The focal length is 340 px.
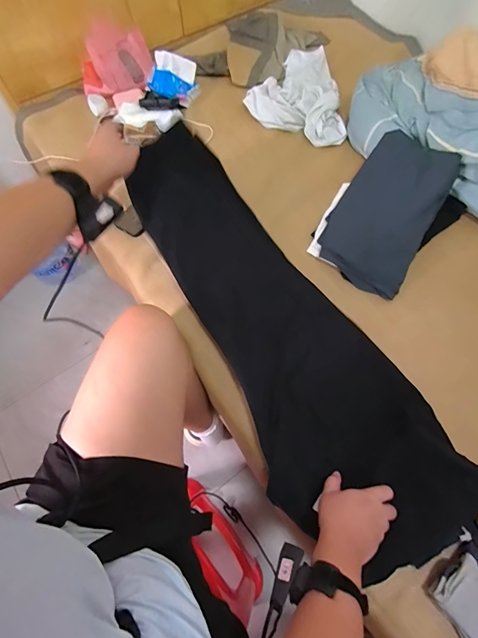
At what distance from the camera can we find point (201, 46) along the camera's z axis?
107.8cm

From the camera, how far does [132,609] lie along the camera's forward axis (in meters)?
0.343

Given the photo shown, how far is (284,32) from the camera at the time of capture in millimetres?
1061

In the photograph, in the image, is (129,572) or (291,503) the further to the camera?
(291,503)

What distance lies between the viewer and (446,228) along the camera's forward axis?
31.34 inches

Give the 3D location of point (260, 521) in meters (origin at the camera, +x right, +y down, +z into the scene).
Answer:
(0.057, 0.540, 0.912)

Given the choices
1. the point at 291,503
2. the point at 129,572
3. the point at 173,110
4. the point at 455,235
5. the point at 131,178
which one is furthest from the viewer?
the point at 173,110

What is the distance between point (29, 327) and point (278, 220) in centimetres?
92.1

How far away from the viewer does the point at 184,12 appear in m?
1.051

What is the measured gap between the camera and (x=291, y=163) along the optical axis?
2.984 ft

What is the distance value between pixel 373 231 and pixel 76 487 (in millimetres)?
703

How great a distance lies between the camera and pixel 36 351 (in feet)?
3.721

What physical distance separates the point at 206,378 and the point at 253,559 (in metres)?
0.551

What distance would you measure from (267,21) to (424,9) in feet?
1.691

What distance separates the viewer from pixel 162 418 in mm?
551

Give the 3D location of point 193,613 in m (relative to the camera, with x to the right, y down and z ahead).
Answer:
(-0.050, 0.322, 0.374)

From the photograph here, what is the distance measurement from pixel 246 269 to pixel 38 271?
84.8 centimetres

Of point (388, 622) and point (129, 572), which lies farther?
point (388, 622)

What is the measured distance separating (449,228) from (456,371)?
0.342m

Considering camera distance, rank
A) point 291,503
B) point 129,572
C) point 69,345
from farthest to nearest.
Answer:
point 69,345 → point 291,503 → point 129,572

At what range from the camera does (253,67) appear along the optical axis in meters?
1.039

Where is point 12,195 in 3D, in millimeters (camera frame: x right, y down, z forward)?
(-267, -146, 404)

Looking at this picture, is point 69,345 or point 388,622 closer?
point 388,622
